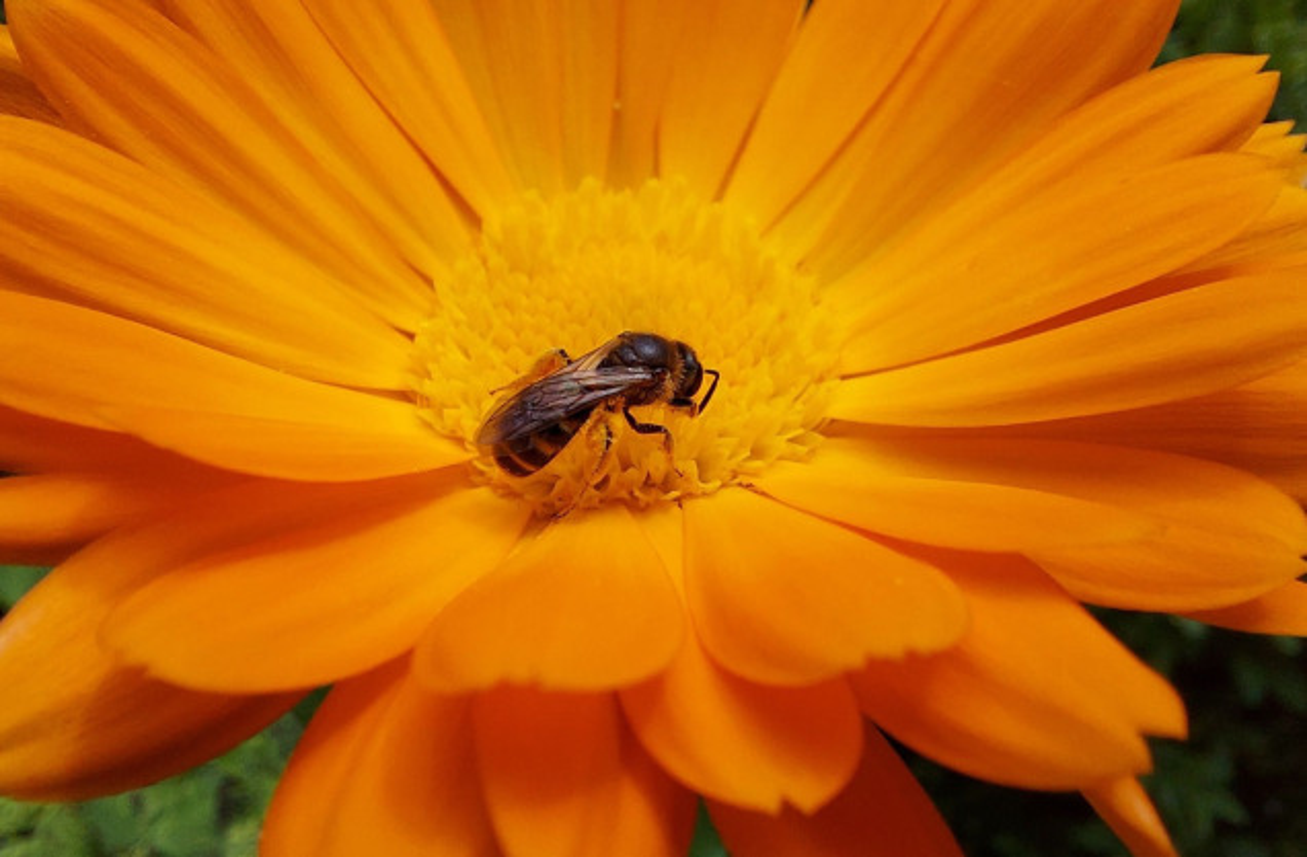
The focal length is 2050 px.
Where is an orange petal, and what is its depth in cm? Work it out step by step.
Position in the image: (1166, 490)
Edges: (882, 440), (1297, 568)
Span in the image = sqrt((1297 - 882)**2 + (568 - 440)**2) = 434 px
True span ~ 1.5 cm
Depth = focal length * true span / span in the image = 2050 * 1.5 / 434 = 7.1 cm
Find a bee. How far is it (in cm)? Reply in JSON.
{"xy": [592, 397], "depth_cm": 7.9}
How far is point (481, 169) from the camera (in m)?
0.094
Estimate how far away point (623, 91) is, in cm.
9.6
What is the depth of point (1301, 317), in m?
0.070
